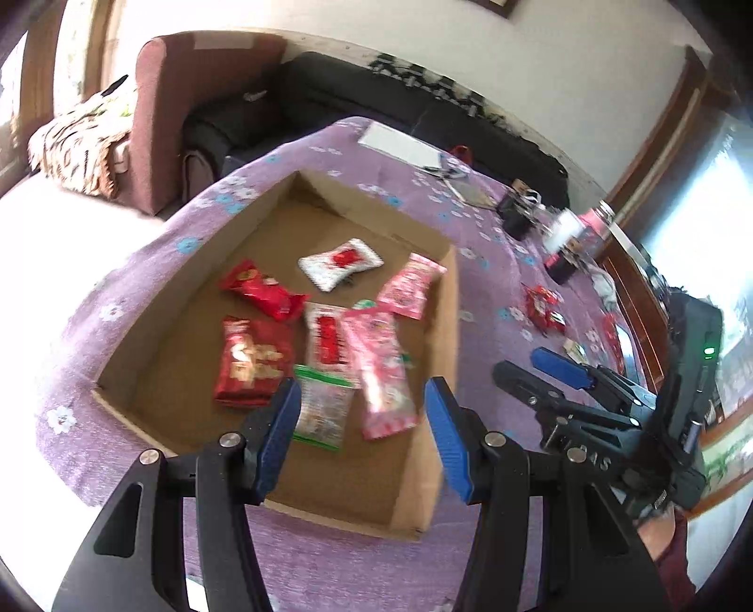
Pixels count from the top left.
which one is more distant the long pink pack @ column 381, row 372 or the bottle @ column 598, row 221

bottle

Planning a pinch grasp on the long pink pack @ column 381, row 372: how wide is it, in cm? Leave out the unit.

3.7

The maroon armchair @ column 188, row 104 and the shallow cardboard box @ column 450, row 330: which one is nearer to the camera?

shallow cardboard box

